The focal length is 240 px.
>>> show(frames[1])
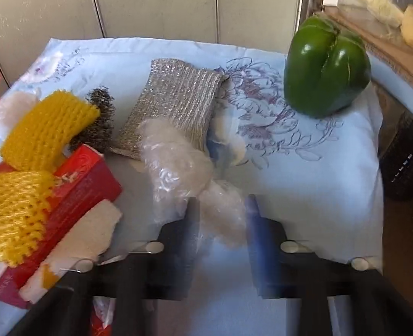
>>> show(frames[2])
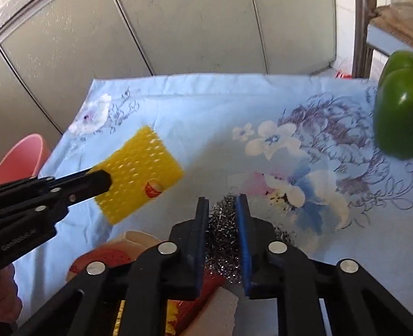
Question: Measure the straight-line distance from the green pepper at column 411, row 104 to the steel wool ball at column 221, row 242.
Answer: 16.0 centimeters

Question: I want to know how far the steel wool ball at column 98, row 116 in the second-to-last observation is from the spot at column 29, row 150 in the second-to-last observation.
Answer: 6.2 centimeters

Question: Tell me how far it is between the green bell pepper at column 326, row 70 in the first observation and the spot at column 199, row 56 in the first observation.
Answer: 16.3 centimeters

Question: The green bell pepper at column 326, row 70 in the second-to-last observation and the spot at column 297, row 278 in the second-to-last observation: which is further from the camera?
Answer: the green bell pepper at column 326, row 70 in the second-to-last observation

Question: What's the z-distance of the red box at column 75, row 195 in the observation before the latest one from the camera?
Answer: 13.8 centimeters

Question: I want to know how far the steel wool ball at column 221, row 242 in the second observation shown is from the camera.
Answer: 11.6 centimeters

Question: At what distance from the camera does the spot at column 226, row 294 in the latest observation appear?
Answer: 14.9 centimeters

